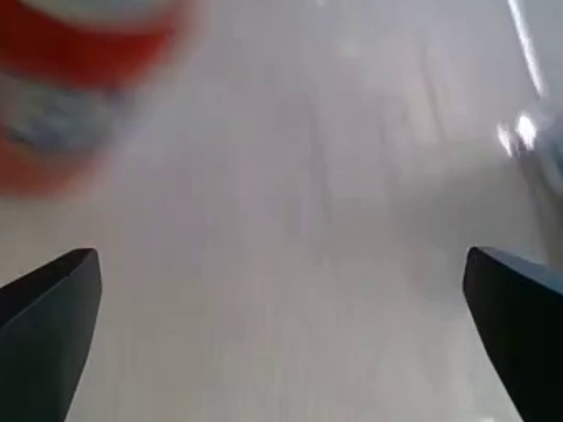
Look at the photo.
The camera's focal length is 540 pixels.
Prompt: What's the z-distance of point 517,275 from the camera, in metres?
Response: 0.094 metres

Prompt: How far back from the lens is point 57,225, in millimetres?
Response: 207 millimetres

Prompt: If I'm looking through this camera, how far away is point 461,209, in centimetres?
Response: 32.4 centimetres

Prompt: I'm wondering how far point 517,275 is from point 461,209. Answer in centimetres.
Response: 24.0 centimetres

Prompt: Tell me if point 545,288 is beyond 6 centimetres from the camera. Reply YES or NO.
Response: YES

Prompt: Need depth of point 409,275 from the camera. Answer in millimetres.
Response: 290 millimetres

